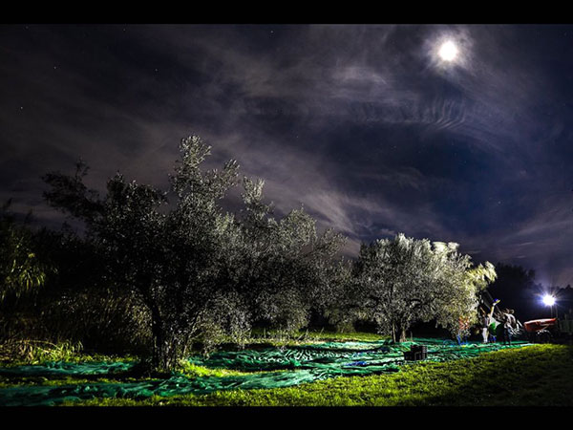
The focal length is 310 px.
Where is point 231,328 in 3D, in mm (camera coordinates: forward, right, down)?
(10438, -1852, 3817)

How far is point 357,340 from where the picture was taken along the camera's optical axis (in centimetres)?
2572

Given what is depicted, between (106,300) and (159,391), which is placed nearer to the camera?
(159,391)

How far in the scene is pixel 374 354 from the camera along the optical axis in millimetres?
16219

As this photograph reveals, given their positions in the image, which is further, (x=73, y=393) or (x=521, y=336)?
(x=521, y=336)

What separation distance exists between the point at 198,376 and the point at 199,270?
3.19 metres

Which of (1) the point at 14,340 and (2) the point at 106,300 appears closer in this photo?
(1) the point at 14,340

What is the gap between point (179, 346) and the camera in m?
9.91

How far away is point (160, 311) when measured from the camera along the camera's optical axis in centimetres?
988

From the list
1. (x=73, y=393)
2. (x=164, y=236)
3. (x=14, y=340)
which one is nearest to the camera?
(x=73, y=393)

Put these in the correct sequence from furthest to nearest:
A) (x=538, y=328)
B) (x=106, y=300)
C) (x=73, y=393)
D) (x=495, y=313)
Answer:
(x=495, y=313) → (x=538, y=328) → (x=106, y=300) → (x=73, y=393)

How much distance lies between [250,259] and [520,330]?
1047 inches

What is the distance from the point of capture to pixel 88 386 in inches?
299

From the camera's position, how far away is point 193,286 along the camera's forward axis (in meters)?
9.54

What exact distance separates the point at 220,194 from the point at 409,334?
1149 inches

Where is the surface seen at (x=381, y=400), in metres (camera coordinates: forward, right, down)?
(7.58, 2.33, 4.55)

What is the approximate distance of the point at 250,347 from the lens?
1952 centimetres

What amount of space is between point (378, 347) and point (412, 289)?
194 inches

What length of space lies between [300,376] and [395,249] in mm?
15089

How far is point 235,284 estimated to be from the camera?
10.1 metres

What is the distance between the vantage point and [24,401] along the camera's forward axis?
6.60 m

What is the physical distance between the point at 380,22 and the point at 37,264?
1331 cm

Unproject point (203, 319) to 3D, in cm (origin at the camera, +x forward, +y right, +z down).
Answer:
(1016, -271, 343)
